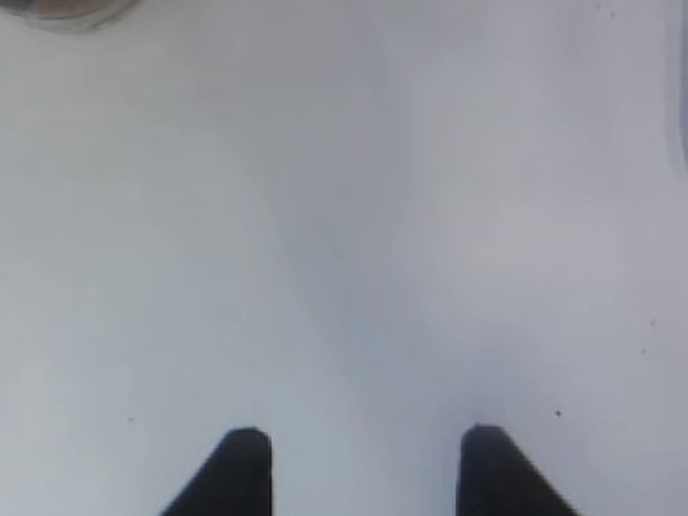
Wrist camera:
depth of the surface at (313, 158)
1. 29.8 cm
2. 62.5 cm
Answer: 1.
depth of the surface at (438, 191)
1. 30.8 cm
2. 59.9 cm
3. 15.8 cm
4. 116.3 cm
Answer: 1.
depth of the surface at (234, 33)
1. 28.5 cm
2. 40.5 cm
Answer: 1.
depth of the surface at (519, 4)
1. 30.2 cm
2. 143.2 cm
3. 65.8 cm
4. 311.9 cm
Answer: 1.
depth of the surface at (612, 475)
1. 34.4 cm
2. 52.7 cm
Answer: 1.
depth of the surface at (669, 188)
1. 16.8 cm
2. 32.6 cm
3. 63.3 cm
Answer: 2.
